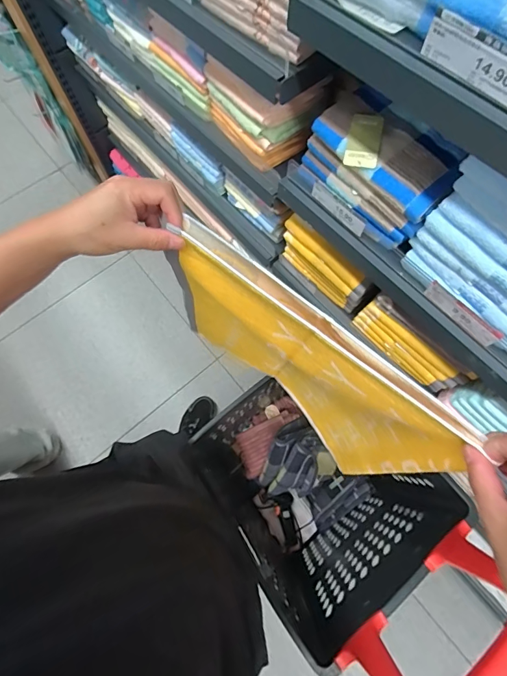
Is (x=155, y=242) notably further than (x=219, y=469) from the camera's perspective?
No

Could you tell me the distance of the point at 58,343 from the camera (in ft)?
5.537

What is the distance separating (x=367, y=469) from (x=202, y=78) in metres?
0.685

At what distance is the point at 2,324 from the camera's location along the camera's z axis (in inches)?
65.29

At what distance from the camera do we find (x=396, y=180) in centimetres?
47.4

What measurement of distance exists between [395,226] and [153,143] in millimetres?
891

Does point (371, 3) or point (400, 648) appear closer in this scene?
point (371, 3)

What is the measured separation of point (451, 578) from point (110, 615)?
4.653ft

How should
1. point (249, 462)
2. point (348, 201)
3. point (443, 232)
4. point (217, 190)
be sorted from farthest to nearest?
1. point (249, 462)
2. point (217, 190)
3. point (348, 201)
4. point (443, 232)

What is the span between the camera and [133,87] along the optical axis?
98.9cm

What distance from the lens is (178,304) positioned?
1.724m

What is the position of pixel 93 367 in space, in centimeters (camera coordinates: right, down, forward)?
(-66.2, 11.2, 165.8)

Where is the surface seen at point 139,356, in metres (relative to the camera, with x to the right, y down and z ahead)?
(-0.477, 0.067, 1.672)

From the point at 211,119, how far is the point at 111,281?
120.7cm

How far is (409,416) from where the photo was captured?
386 mm

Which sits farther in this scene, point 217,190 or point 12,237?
point 217,190

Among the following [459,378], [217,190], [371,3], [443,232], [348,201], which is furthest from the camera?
[217,190]

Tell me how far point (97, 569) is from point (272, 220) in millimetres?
712

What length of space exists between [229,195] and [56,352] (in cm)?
112.8

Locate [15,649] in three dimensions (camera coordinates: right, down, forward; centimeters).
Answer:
(-12.0, 15.3, 21.8)

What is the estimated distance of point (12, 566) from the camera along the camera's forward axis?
0.254 metres

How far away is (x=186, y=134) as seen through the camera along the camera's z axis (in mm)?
877

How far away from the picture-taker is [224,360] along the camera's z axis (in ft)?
5.336
